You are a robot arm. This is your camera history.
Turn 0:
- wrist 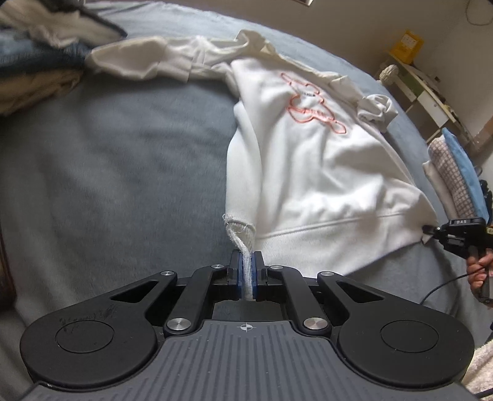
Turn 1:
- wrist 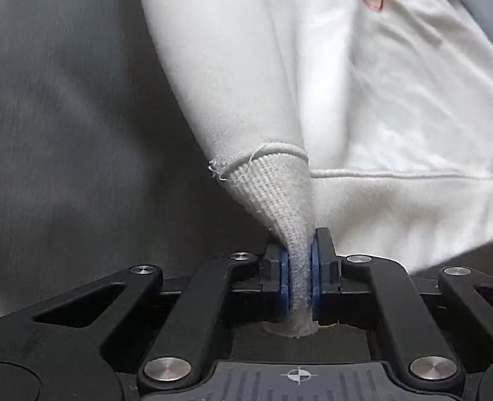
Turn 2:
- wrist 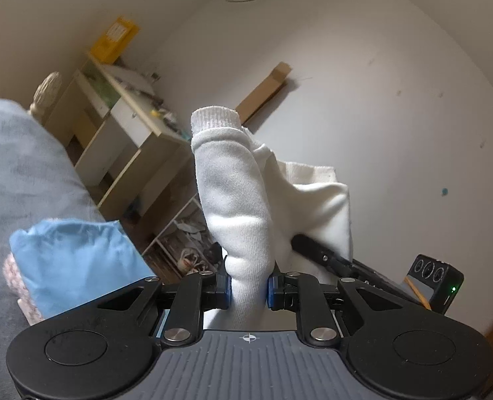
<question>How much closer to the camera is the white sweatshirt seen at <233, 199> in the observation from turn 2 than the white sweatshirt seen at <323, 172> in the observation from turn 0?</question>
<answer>16.7 cm</answer>
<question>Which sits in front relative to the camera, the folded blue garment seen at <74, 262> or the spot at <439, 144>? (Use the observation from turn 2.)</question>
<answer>the folded blue garment seen at <74, 262></answer>
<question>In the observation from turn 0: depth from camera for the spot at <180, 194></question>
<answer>roughly 21.3 cm</answer>
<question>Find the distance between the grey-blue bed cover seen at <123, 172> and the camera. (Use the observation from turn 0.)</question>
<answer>roughly 20.0 cm</answer>
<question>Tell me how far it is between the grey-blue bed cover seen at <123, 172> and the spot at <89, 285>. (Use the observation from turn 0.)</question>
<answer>roughly 11.1 cm</answer>
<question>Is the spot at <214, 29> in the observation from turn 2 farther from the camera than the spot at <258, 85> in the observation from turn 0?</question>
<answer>yes</answer>
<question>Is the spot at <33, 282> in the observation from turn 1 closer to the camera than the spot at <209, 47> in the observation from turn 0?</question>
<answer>yes</answer>
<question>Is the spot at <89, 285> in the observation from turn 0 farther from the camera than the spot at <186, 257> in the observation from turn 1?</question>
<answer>no</answer>
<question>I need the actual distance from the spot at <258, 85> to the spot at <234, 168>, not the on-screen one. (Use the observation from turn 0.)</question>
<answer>roughly 21.5 cm</answer>
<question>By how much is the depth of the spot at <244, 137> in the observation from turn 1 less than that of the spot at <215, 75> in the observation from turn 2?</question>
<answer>122.1 cm</answer>
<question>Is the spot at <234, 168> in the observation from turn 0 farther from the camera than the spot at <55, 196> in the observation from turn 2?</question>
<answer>no</answer>
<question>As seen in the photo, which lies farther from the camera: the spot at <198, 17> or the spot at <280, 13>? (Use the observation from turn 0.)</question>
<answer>the spot at <280, 13></answer>
